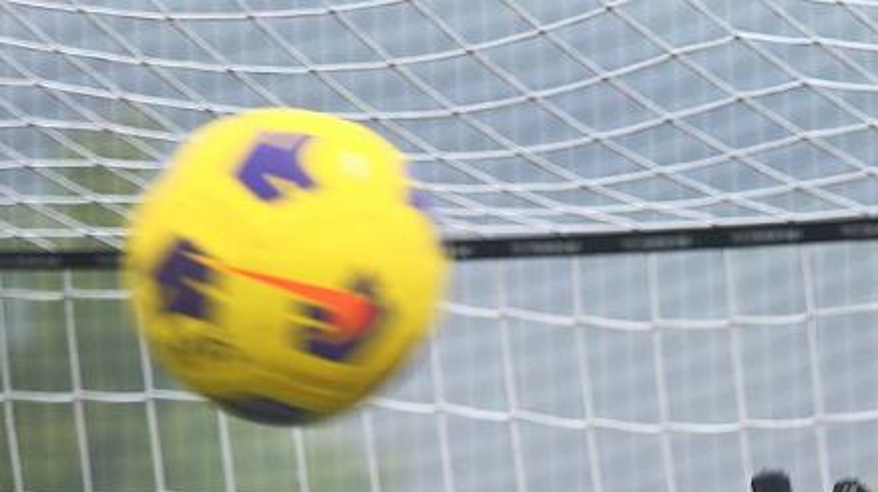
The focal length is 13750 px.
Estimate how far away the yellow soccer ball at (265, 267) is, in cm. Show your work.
Edge pixels: (122, 267), (449, 267)
Actual size ≈ 19.6 cm
Apparent size = 449 − 122 = 327 px
Distance from the camera = focal length × actual size ÷ apparent size = 13750 × 19.6 ÷ 327 = 824.2 cm
